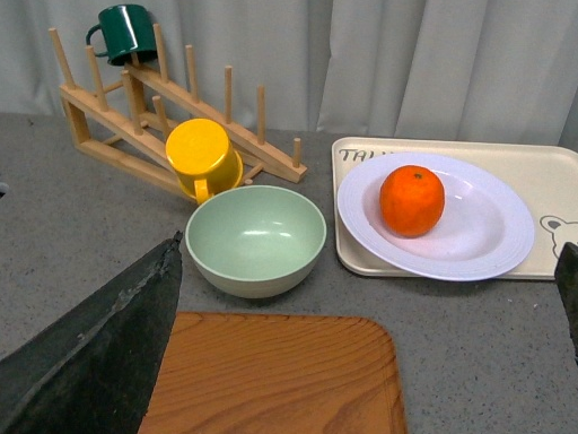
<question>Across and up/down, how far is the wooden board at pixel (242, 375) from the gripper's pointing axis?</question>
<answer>75 mm to the left / 254 mm down.</answer>
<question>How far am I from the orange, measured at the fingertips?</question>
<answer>396 mm.</answer>
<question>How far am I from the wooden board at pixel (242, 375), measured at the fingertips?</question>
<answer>306 mm.</answer>
